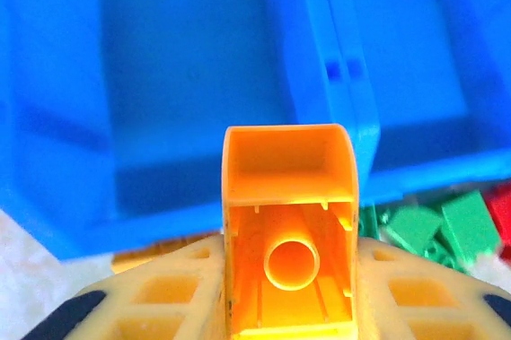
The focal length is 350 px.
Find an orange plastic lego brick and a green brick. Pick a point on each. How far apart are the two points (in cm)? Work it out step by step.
Orange plastic lego brick: pixel (290, 191), depth ≈ 8.2 cm
Green brick: pixel (414, 225), depth ≈ 23.7 cm
Gap in the image plane ≈ 10.0 cm
Depth gap = 23.7 - 8.2 = 15.5 cm
Straight-line distance = sqrt(gap in the image plane^2 + depth gap^2) = sqrt(10.0^2 + 15.5^2) = 18.4 cm
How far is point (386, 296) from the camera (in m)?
0.061
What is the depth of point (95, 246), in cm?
18.6
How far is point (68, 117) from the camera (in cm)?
19.0
